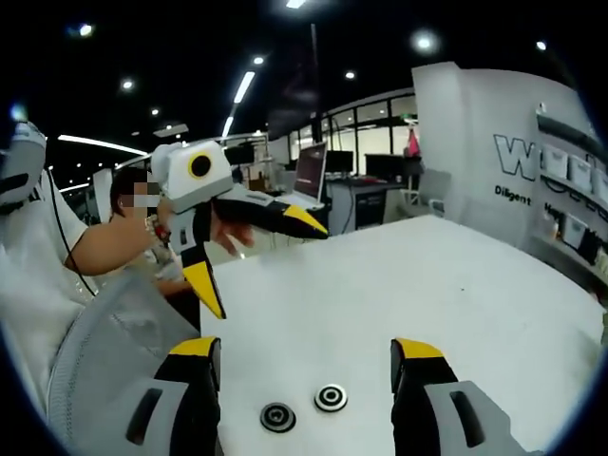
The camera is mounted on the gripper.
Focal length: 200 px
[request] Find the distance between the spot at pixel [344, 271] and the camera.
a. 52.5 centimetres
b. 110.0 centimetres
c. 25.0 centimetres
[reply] a
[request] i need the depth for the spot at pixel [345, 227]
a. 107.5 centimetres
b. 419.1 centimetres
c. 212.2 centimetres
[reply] c
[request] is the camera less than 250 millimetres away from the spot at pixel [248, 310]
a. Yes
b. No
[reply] b
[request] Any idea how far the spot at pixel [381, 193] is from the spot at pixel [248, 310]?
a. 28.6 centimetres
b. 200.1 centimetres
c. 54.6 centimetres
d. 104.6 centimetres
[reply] b
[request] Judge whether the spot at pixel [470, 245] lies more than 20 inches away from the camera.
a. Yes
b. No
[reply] a
